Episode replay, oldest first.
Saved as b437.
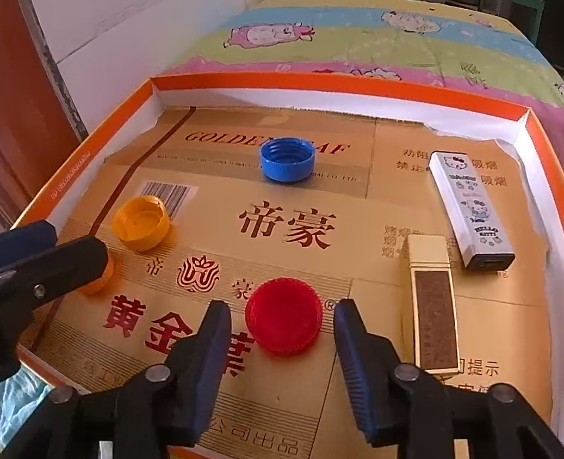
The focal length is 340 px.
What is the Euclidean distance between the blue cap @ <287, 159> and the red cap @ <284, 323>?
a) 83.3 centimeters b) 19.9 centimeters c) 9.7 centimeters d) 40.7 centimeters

c)

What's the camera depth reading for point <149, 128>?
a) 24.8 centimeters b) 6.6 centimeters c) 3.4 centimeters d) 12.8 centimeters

a)

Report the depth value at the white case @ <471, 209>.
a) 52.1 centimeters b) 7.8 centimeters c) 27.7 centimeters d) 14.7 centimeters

d)

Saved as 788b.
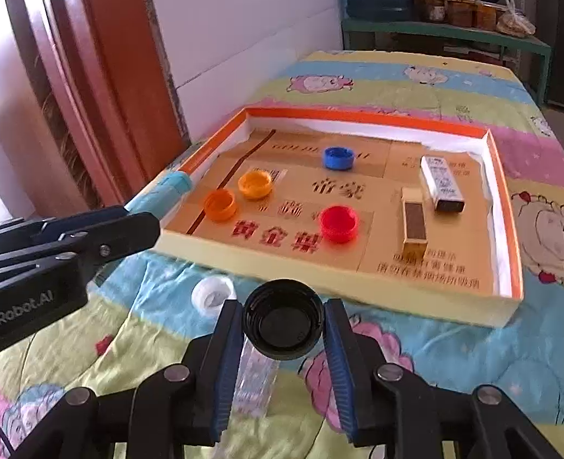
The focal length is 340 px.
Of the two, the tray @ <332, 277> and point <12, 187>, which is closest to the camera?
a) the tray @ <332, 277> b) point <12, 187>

a)

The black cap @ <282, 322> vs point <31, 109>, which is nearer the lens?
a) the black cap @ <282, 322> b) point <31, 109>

a)

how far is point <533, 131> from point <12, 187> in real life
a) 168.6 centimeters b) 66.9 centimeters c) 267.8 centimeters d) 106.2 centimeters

a)

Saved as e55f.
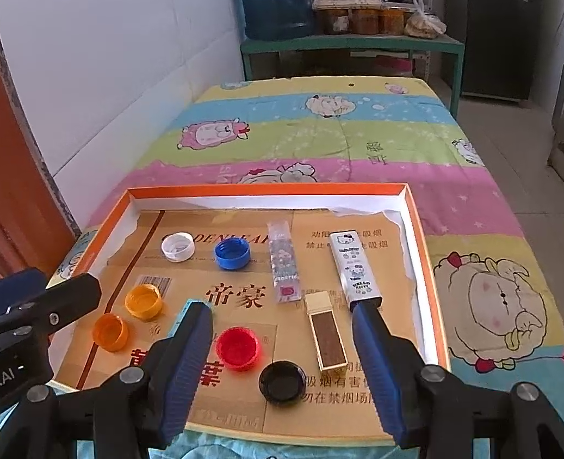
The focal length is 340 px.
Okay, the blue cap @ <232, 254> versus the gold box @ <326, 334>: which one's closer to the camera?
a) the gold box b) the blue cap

a)

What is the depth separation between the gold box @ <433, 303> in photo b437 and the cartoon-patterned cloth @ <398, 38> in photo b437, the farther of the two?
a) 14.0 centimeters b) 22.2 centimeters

b)

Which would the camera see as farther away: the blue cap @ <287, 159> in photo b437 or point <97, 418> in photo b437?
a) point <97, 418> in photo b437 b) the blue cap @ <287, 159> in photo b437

b)

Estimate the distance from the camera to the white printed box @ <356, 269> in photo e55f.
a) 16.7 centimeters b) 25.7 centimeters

b)

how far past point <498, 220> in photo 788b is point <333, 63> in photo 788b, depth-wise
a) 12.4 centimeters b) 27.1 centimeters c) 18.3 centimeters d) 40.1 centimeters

d)

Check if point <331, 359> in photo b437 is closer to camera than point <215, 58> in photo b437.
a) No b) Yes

b)

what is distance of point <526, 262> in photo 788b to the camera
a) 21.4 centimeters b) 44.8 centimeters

a)

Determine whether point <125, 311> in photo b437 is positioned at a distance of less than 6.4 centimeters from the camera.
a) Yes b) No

b)

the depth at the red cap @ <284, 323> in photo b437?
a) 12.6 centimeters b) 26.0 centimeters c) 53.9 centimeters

a)

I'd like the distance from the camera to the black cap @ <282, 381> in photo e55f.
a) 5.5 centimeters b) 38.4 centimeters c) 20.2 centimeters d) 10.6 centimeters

c)

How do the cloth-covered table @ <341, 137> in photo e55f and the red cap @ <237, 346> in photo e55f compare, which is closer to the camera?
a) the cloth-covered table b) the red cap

b)

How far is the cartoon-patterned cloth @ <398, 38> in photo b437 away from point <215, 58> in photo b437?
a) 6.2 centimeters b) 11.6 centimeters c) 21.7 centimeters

c)

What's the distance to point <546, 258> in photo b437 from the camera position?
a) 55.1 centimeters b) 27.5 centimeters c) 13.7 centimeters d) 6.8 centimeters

c)

